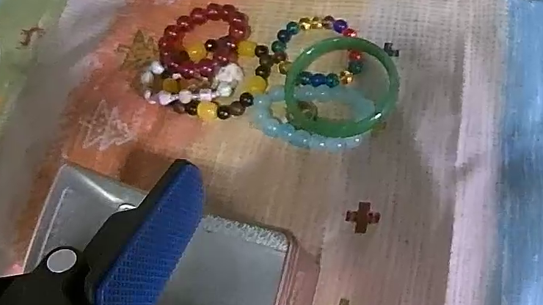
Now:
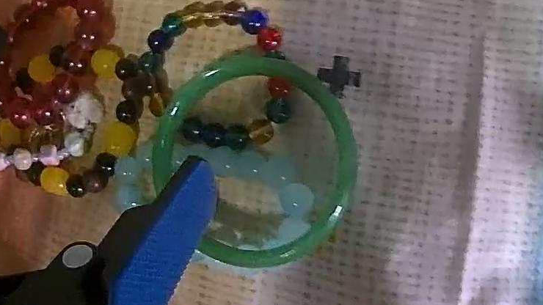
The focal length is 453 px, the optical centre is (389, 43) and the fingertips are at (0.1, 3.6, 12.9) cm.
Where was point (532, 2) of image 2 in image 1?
[489, 12]
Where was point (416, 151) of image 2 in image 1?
[430, 80]
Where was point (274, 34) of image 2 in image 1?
[352, 32]
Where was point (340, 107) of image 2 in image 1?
[391, 60]
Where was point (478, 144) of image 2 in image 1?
[463, 80]
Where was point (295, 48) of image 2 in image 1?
[363, 38]
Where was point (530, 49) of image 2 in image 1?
[489, 35]
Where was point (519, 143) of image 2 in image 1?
[486, 80]
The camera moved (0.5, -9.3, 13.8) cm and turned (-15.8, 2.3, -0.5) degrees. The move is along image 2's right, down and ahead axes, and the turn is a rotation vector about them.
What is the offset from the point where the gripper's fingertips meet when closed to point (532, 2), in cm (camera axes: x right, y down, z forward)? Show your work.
Same point in image 1: (489, 12)
Lens distortion: small
Corrected for the turn = (489, 12) rotated by (15.8, -2.3, 0.5) degrees = (476, -118)
Parallax in y = -118 - 2 = -120 px
Pixels from centre = -118 - 43 = -161 px
Depth = (focal length × move down - pixels from centre × move ahead) / parallax = (453 × (-9.3) - (-161) × 13.8) / (-120) = (-4212.9 - (-2221.8)) / (-120) = -1991.1 / (-120) = 16.6 cm
Right of the camera ≈ 5.4 cm
Down from the camera ≈ -1.6 cm
Offset = (right, down, depth) - fingertips = (5.4, -1.6, 16.6) - (0.1, 3.6, 12.9) = (5.3, -5.2, 3.7) cm
Would closing now pinch that exact spot? no
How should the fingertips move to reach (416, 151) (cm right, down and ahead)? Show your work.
Same point in image 1: (430, 80)
Lens distortion: small
Corrected for the turn = (430, 80) rotated by (15.8, -2.3, 0.5) degrees = (412, -46)
Parallax in y = -46 - 151 = -197 px
Pixels from centre = -46 - 43 = -89 px
Depth = (focal length × move down - pixels from centre × move ahead) / parallax = (453 × (-9.3) - (-89) × 13.8) / (-197) = (-4212.9 - (-1228.2)) / (-197) = -2984.7 / (-197) = 15.2 cm
Right of the camera = (x - centre x) × depth / focal length = (416 - 389) × 15.2 / 453 = 0.9 cm
Down from the camera = (y - centre y) × depth / focal length = (151 - 43) × 15.2 / 453 = 3.6 cm
Offset = (right, down, depth) - fingertips = (0.9, 3.6, 15.2) - (0.1, 3.6, 12.9) = (0.8, 0.0, 2.3) cm
Would closing now pinch that exact spot? no
